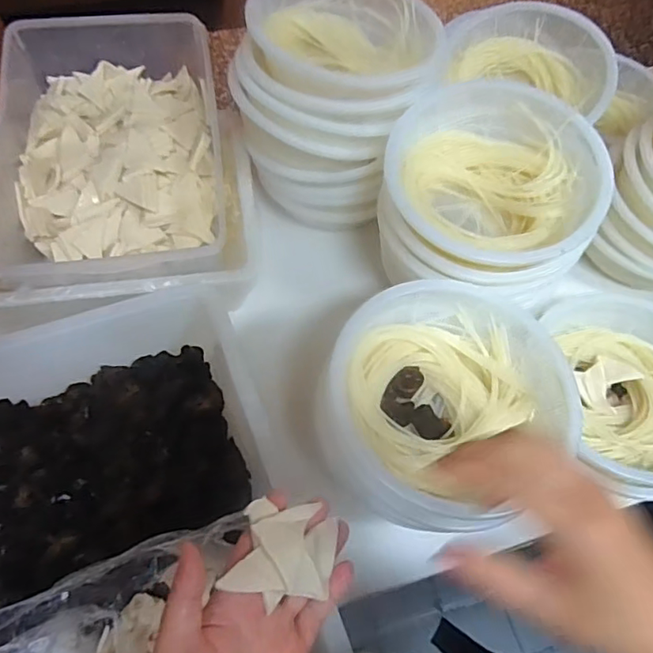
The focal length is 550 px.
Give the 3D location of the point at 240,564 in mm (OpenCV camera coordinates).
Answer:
(-48, 131, 304)

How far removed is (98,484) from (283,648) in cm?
24.7

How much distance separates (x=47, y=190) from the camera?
0.53 metres

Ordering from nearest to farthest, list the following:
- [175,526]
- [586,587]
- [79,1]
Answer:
1. [586,587]
2. [175,526]
3. [79,1]

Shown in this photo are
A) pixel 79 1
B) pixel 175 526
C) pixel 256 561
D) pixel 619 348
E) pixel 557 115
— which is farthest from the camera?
pixel 79 1

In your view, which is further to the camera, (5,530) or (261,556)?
(5,530)

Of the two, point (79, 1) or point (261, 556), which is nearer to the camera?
point (261, 556)

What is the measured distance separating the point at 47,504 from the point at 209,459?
0.451 feet

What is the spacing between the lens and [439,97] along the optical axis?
0.52 m

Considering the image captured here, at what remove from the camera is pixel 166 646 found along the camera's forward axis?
0.26 metres

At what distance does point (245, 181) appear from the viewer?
58.2cm

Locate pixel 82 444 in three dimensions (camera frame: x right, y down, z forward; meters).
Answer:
(-0.216, 0.105, 0.482)

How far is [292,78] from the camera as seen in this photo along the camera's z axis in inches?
19.91

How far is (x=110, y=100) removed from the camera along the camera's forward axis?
58.4 centimetres

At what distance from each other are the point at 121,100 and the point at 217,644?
0.53 m

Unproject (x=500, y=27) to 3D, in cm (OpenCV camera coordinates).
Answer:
(20.5, -35.2, 65.7)

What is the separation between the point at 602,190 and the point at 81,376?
1.610 ft

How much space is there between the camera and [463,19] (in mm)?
614

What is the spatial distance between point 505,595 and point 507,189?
367mm

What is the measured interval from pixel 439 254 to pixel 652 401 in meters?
0.26

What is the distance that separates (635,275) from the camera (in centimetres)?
61.4

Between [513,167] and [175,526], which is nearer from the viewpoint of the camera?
[175,526]

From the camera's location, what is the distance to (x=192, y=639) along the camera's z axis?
0.879 feet
